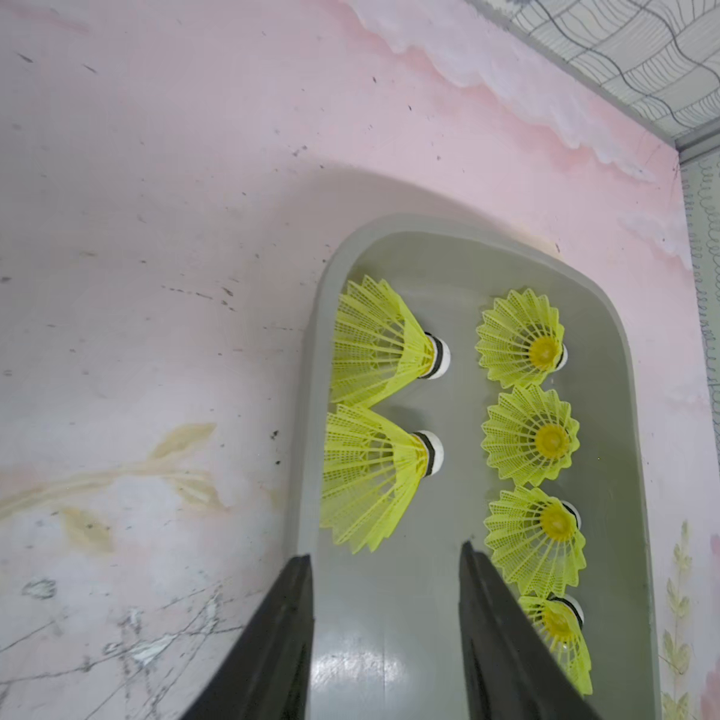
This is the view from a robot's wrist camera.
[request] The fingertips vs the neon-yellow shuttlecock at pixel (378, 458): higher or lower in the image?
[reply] lower
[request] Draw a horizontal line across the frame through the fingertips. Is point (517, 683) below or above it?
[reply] below
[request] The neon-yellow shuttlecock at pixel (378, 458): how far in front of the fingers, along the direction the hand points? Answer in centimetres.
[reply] 8.9cm
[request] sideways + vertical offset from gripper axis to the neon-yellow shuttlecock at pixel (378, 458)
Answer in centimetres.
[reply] 0.4cm left, 4.3cm down
